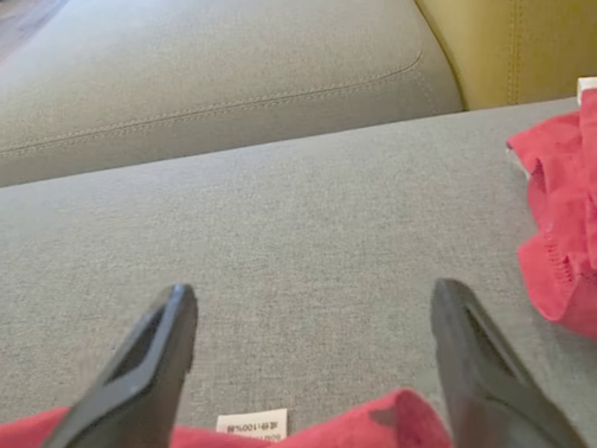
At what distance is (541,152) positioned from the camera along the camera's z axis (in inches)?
10.08

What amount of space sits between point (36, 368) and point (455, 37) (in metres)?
0.498

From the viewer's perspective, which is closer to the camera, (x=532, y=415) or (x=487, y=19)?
(x=532, y=415)

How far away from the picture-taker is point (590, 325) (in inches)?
7.15

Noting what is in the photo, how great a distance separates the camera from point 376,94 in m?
0.560

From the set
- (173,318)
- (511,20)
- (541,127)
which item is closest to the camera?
(173,318)

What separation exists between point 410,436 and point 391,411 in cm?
1.2

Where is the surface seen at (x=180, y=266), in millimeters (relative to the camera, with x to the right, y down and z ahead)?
(-58, 21, 285)

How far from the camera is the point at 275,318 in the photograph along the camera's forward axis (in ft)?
0.796

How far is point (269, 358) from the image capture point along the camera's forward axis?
0.740ft

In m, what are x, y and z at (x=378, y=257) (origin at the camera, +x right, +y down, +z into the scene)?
(0.036, 0.015, 0.262)

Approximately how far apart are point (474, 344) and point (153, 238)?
0.248 m

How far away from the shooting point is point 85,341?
9.95 inches

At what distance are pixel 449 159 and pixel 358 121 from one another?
0.242 meters

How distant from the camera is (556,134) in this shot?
262 millimetres

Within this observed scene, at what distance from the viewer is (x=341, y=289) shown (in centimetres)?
24.9

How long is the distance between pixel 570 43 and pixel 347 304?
35.6 centimetres

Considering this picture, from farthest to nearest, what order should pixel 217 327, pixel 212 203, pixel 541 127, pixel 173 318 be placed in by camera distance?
pixel 212 203 → pixel 541 127 → pixel 217 327 → pixel 173 318

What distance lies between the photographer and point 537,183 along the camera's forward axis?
0.856ft

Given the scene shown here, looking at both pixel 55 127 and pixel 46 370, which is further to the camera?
pixel 55 127

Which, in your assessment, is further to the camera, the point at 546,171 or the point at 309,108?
the point at 309,108

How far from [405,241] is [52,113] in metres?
0.462

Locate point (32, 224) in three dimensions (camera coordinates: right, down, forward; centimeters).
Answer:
(-16.5, 0.1, 36.3)
